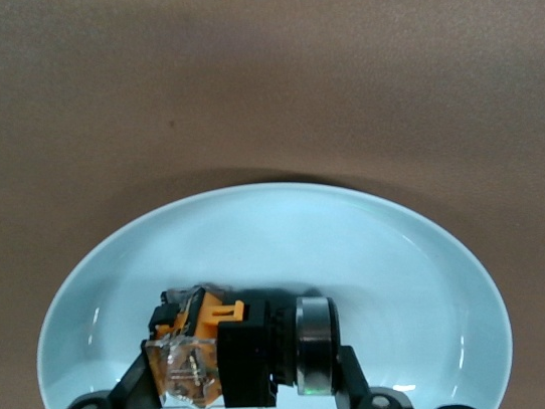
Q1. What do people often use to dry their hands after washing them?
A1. A towel

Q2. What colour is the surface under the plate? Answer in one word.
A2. Brown

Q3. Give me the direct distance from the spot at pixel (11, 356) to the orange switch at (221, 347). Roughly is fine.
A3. Best guess: 11 cm.

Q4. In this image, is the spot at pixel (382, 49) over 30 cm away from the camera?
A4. No

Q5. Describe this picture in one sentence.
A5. A black, orange and clear plastic part with a silver metal ring sits over a shiny pale plate on a brown surface, with dark gripper parts at the bottom edge.

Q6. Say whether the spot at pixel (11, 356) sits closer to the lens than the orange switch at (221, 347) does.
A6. No

